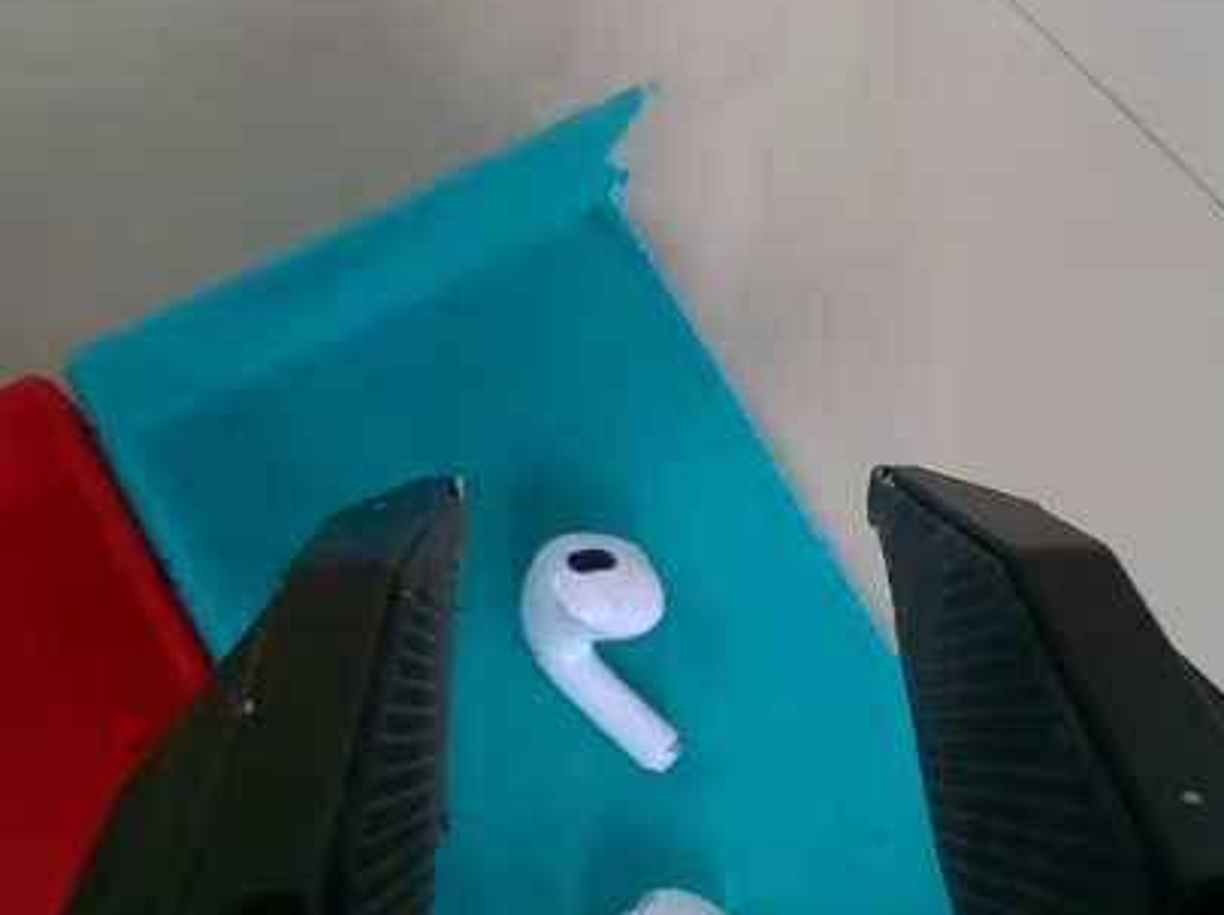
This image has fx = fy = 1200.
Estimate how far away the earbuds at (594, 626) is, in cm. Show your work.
Real span ≈ 2.6 cm
Endpoints: (584, 532), (608, 739)
Apparent span = √((608 - 584)² + (739 - 532)²) = 208 px
Distance = focal length · real span / apparent span = 1200 · 2.6 / 208 = 15.0 cm
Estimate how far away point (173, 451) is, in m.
0.149
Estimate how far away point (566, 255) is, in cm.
17.0
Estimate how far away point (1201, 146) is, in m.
0.196
